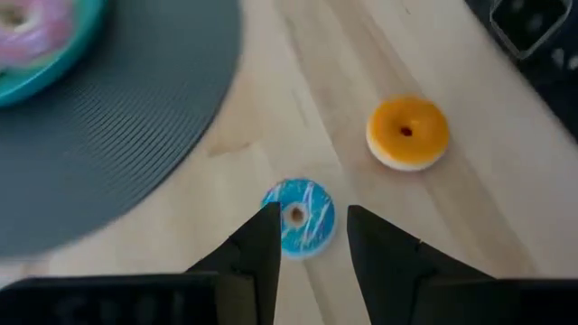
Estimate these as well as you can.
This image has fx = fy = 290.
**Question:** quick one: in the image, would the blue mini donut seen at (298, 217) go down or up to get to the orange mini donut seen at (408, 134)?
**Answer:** up

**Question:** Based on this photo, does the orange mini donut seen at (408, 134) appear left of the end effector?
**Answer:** No.

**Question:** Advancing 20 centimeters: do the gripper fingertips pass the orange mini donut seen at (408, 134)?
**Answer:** Yes.

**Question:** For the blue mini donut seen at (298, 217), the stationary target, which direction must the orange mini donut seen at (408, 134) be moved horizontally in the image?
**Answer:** left

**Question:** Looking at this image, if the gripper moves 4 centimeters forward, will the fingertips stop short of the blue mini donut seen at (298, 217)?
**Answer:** Yes.

